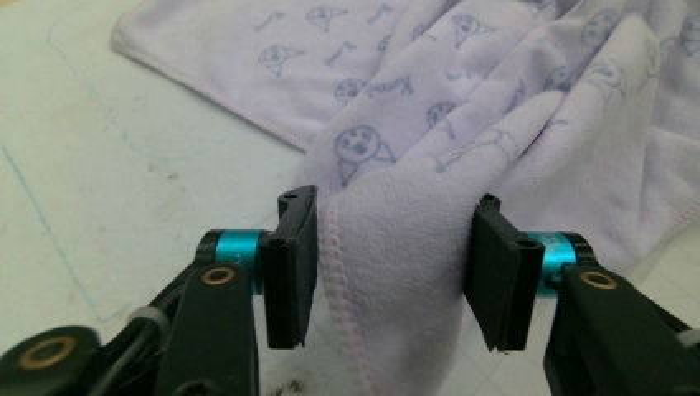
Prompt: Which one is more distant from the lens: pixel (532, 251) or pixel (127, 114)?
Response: pixel (127, 114)

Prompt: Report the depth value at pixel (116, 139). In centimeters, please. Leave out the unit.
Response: 20.2

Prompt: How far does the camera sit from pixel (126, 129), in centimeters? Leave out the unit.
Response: 20.5

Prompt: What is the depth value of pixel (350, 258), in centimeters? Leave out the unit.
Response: 9.5

